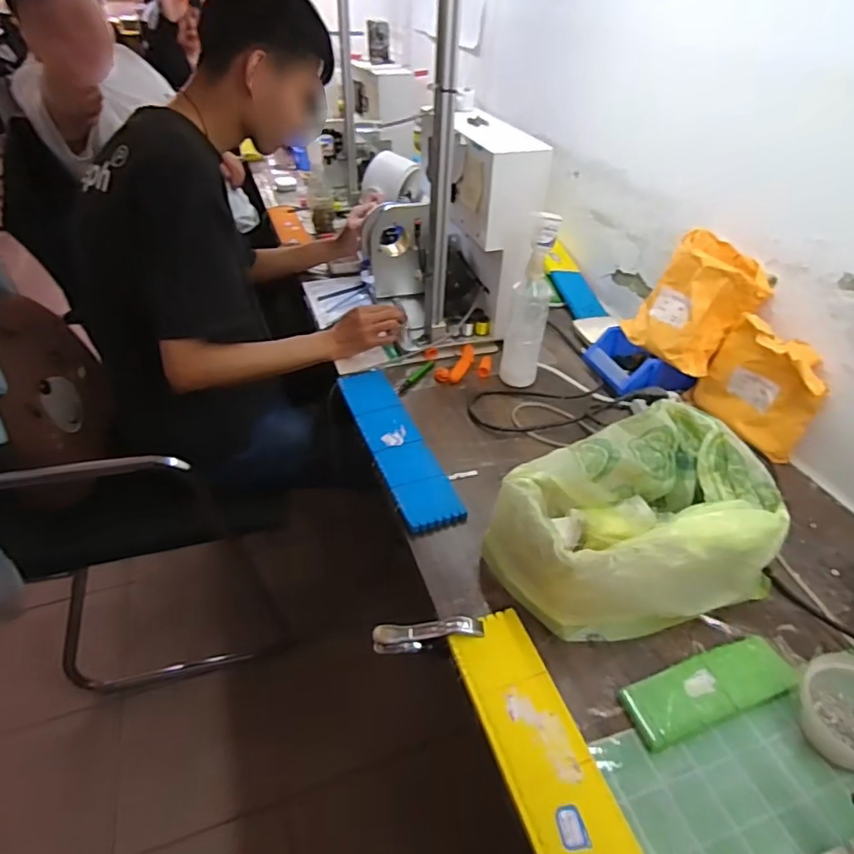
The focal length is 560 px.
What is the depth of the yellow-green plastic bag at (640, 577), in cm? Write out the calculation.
Opposite edges: (506, 590), (767, 469)
True size ~ 33.6 cm
Size in the image = sqrt((767 - 506)**2 + (590 - 469)**2) = 288 px
Depth = focal length * true size / size in the image = 560 * 33.6 / 288 = 65.3 cm
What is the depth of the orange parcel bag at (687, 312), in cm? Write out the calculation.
Opposite edges: (738, 250), (661, 360)
True size ~ 21.2 cm
Size in the image = sqrt((738 - 661)**2 + (360 - 250)**2) = 134 px
Depth = focal length * true size / size in the image = 560 * 21.2 / 134 = 88.6 cm
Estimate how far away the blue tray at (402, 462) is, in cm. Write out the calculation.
Opposite edges: (363, 372), (441, 530)
True size ~ 26.3 cm
Size in the image = sqrt((441 - 363)**2 + (530 - 372)**2) = 176 px
Depth = focal length * true size / size in the image = 560 * 26.3 / 176 = 83.7 cm
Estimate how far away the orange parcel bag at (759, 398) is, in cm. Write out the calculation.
Opposite edges: (714, 354), (815, 418)
True size ~ 17.7 cm
Size in the image = sqrt((815 - 714)**2 + (418 - 354)**2) = 120 px
Depth = focal length * true size / size in the image = 560 * 17.7 / 120 = 82.6 cm
